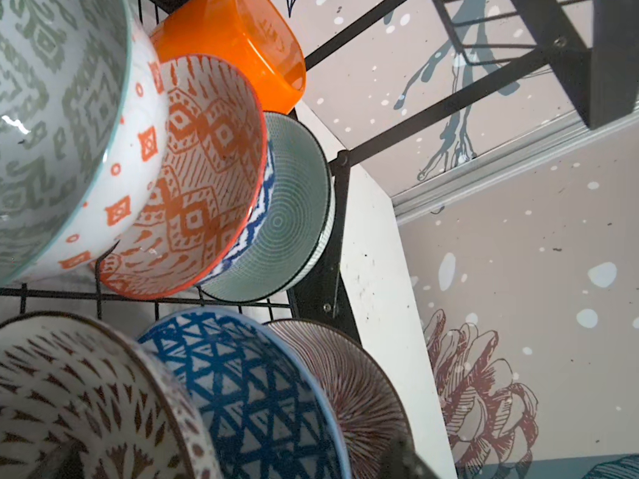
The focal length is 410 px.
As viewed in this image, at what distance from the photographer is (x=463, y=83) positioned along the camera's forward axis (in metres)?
0.678

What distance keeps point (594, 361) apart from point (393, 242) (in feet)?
0.938

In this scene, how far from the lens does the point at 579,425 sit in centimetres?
60.2

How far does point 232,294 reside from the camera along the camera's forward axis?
21.7 cm

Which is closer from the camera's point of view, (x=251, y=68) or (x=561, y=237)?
(x=251, y=68)

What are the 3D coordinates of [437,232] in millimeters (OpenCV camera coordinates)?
(204, -13, 819)

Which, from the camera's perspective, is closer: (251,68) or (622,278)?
(251,68)

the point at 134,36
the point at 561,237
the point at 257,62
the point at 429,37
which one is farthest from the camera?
the point at 561,237

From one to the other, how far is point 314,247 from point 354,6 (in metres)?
0.449

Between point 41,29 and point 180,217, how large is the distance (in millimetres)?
96

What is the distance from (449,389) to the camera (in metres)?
0.697

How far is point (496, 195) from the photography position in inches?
30.91

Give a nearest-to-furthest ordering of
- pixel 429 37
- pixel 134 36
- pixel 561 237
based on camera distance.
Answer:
pixel 134 36, pixel 429 37, pixel 561 237

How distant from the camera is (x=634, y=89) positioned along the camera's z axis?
0.661ft

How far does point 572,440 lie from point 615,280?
8.04 inches

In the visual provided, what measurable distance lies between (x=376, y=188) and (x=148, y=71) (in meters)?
0.643

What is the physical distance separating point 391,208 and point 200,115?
62.0cm

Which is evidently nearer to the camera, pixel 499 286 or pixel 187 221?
pixel 187 221

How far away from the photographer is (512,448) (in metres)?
0.628

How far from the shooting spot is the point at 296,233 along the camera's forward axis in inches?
8.71

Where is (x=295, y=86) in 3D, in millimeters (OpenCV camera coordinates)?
(-19, -99, 284)

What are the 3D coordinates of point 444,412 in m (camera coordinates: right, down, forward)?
(0.180, 0.245, 0.689)

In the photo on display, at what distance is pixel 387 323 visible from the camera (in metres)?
0.565
